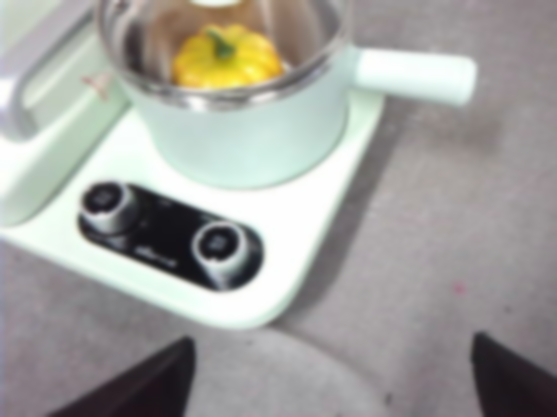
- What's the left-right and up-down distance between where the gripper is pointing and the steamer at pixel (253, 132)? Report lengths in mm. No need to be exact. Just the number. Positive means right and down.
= -48, -33
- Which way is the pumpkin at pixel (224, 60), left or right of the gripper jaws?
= left
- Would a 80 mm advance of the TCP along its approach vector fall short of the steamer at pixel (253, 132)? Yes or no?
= Yes
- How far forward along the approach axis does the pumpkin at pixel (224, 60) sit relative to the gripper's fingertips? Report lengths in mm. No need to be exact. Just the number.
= 238
